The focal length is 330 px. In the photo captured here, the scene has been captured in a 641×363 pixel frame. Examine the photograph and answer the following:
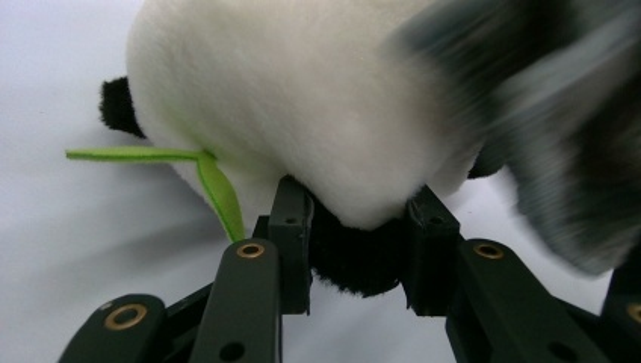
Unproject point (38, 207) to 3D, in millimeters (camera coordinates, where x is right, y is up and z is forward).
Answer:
(-106, -10, 123)

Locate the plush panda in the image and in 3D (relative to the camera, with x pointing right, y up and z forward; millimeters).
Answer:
(303, 97), at (-4, 20, 79)

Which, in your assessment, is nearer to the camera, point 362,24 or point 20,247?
point 362,24

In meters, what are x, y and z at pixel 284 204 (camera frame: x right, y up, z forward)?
(-0.009, -0.006, 0.082)

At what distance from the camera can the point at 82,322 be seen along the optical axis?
0.375 ft

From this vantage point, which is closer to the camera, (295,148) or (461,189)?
(295,148)

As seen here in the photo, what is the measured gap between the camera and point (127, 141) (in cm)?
15.2

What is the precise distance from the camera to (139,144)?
0.15 meters

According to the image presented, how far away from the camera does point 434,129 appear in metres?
0.08

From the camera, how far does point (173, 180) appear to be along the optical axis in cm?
15.5

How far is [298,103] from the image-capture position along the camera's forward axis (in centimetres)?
8.0

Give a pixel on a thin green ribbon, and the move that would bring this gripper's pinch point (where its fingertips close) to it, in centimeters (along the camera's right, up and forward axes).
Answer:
(212, 177), offset (-4.5, 0.9, -0.5)

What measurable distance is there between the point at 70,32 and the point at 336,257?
17.5cm

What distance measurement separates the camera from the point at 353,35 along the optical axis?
0.07 m

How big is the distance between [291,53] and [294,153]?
0.082 ft

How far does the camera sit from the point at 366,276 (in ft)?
0.28

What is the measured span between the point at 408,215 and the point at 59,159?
14.0 cm

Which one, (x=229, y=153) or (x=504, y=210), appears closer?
(x=229, y=153)

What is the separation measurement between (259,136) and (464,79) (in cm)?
5.4
